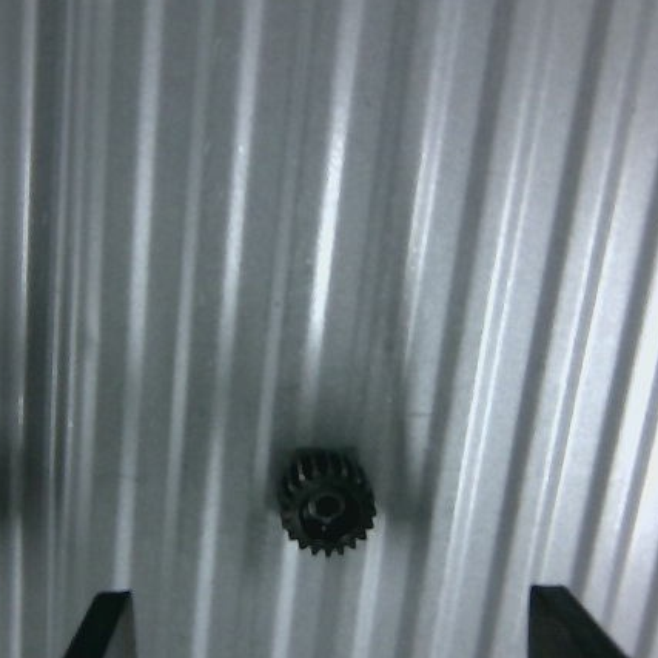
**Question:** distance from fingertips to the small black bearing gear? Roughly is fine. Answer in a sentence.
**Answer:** The distance from the fingertips to the small black bearing gear is 3 centimetres.

